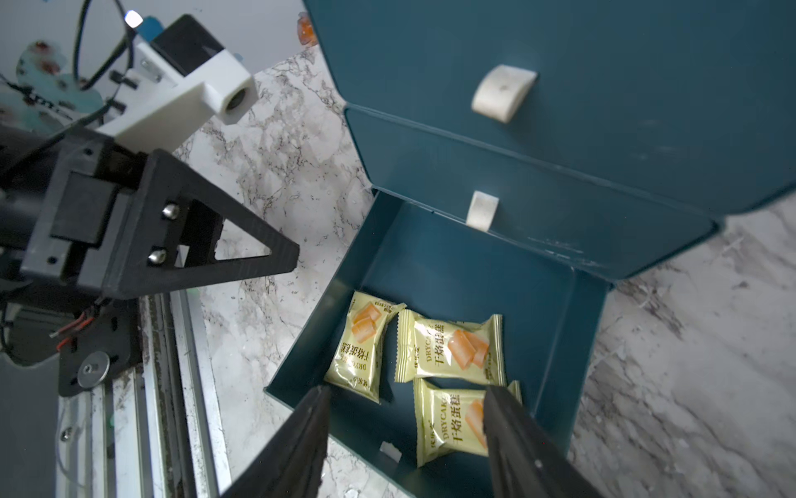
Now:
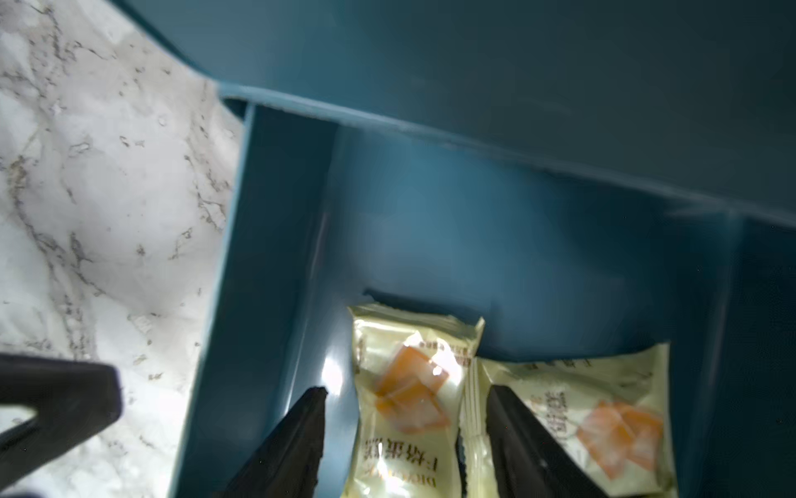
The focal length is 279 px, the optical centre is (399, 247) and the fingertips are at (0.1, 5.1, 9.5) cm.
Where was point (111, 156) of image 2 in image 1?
[305, 202]
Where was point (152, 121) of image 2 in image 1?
[325, 192]
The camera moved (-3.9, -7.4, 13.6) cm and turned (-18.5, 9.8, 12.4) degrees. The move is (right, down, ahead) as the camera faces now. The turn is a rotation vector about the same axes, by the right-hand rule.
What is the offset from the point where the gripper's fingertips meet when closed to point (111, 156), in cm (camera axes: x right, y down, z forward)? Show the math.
Same point in image 1: (305, 202)
Lens distortion: small
With the camera's turn undone = (305, 202) rotated by (18.5, -9.8, -12.4) degrees = (214, 125)
Disparity in x = 214 - 111 = 103 px
Pixels from centre = 214 - 399 = -185 px
Depth = (focal length * move right - pixels from centre * move ahead) / disparity = (279 * (-3.9) - (-185) * 13.6) / 103 = (-1088.1 - (-2516)) / 103 = 1427.9 / 103 = 13.9 cm
Right of the camera ≈ -14.4 cm
Down from the camera ≈ -4.3 cm
Offset = (right, down, depth) - fingertips = (-14.4, -4.3, 13.9) - (0.1, 5.1, 9.5) = (-14.5, -9.4, 4.4) cm
Is that point where the fingertips would close? no
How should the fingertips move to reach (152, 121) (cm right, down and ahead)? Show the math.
Same point in image 1: (325, 192)
Lens distortion: small
With the camera's turn undone = (325, 192) rotated by (18.5, -9.8, -12.4) degrees = (235, 108)
Disparity in x = 235 - 152 = 83 px
Pixels from centre = 235 - 399 = -164 px
Depth = (focal length * move right - pixels from centre * move ahead) / disparity = (279 * (-3.9) - (-164) * 13.6) / 83 = (-1088.1 - (-2230.4)) / 83 = 1142.3 / 83 = 13.8 cm
Right of the camera ≈ -12.3 cm
Down from the camera ≈ -5.8 cm
Offset = (right, down, depth) - fingertips = (-12.3, -5.8, 13.8) - (0.1, 5.1, 9.5) = (-12.4, -10.9, 4.3) cm
Is that point where the fingertips would close? no
